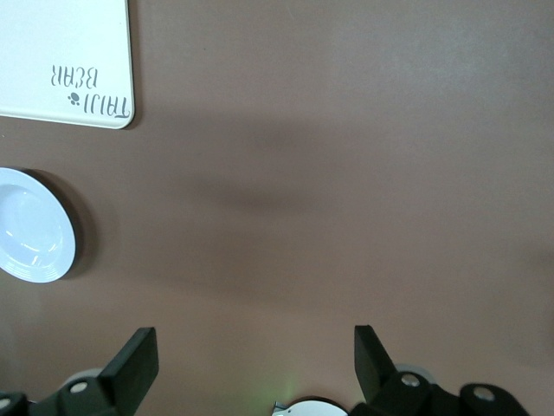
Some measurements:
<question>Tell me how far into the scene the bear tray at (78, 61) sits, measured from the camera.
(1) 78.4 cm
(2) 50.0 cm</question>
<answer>(2)</answer>
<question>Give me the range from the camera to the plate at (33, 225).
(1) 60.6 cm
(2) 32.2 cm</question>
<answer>(1)</answer>
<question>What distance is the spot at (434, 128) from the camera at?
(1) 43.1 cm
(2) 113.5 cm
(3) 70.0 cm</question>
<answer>(1)</answer>
